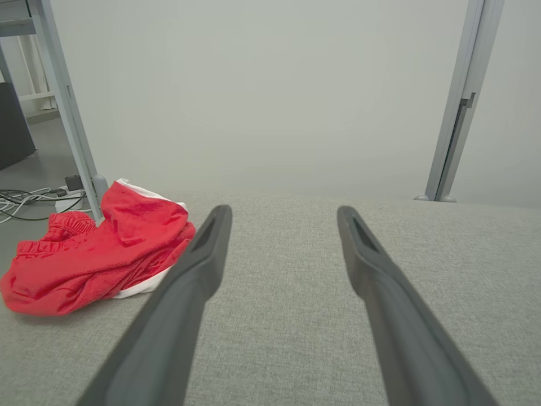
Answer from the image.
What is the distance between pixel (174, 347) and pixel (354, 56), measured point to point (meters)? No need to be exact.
0.67 m
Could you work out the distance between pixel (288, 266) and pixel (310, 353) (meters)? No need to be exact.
0.10 m
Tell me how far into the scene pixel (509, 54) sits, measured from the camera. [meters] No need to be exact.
0.52 m
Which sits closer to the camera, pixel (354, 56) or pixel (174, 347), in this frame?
pixel (174, 347)
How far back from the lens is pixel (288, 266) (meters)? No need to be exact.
0.29 m
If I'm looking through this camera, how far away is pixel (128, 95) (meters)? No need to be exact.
0.75 m
